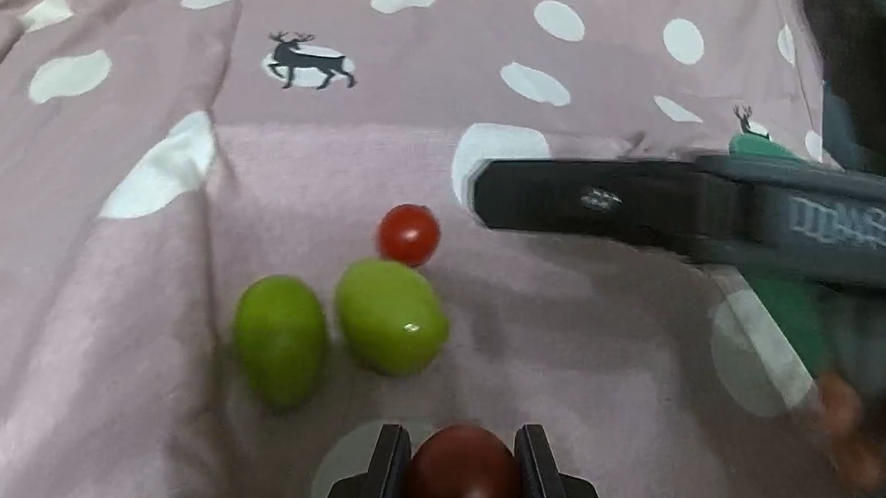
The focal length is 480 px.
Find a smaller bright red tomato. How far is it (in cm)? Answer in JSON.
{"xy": [408, 234], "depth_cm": 21.0}
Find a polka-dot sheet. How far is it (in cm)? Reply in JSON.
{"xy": [77, 422], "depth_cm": 11.8}
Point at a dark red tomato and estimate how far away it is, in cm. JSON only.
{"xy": [465, 481], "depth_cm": 10.2}
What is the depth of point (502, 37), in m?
0.44
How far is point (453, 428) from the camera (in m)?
0.12
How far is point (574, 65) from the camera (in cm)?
46.0
